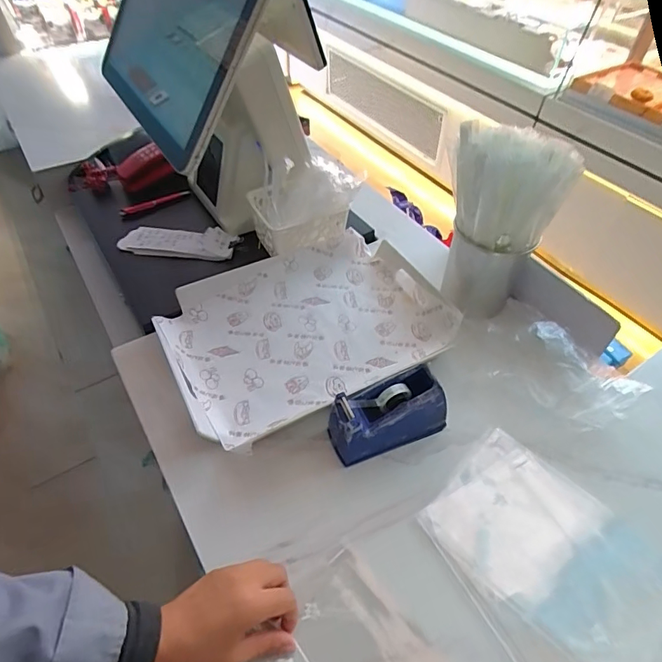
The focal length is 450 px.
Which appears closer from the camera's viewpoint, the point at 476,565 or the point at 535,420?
the point at 476,565

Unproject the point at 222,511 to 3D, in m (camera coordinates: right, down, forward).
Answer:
(-0.117, 0.195, 0.489)

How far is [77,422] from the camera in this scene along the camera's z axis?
5.540 ft

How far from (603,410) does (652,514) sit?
0.397 ft

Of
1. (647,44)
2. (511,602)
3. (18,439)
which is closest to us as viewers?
(511,602)

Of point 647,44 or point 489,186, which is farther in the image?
point 647,44

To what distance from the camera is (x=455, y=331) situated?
2.087 ft

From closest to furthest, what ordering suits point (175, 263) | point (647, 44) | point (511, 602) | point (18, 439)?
point (511, 602), point (175, 263), point (18, 439), point (647, 44)

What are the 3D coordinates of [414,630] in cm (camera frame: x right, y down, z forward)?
(7.8, 28.1, 42.3)

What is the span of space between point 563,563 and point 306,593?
266 millimetres

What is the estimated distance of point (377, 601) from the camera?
1.443 feet

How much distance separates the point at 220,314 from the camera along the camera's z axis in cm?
66.7

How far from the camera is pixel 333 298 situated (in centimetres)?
69.8

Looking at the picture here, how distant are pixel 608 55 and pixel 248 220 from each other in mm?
2184

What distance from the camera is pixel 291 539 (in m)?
0.472

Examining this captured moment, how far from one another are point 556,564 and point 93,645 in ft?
1.409

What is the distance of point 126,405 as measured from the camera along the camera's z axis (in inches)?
69.80

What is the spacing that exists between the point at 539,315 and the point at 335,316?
28.6 cm

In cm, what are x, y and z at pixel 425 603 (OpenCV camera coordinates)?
(9.2, 26.5, 43.7)

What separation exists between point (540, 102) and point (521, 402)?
164.5 cm

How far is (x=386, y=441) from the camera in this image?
1.723ft

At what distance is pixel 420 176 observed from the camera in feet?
8.576
